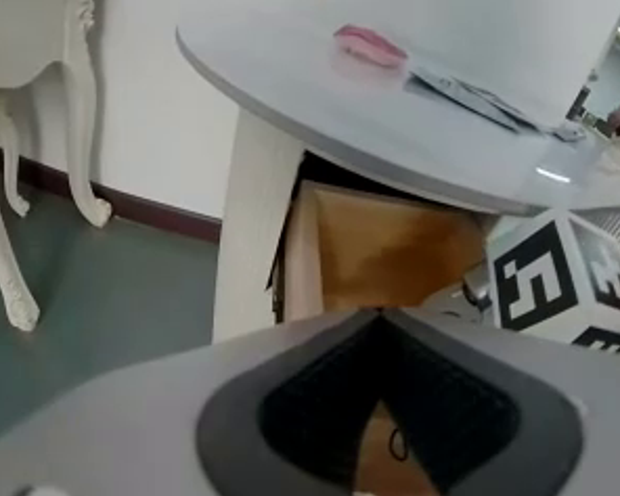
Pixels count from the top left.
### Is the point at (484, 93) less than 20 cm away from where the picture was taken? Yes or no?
No.

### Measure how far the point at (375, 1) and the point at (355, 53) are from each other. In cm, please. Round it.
36 cm.

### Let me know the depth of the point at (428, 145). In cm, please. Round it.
18 cm.

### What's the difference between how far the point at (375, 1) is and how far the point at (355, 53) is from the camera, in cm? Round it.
20 cm.

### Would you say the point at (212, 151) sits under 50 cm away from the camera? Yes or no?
No.

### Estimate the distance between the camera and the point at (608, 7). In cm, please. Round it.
42 cm.

